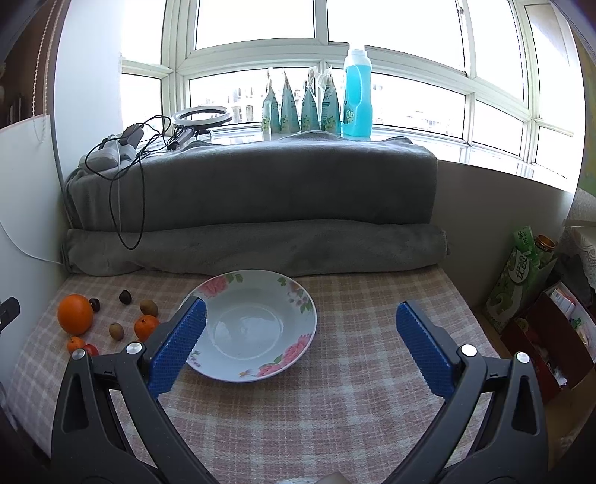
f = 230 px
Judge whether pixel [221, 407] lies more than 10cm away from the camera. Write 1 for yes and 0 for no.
1
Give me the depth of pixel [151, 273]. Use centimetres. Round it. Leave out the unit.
37
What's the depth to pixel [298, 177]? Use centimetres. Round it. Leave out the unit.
35
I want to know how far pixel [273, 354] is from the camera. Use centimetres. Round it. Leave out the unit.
23
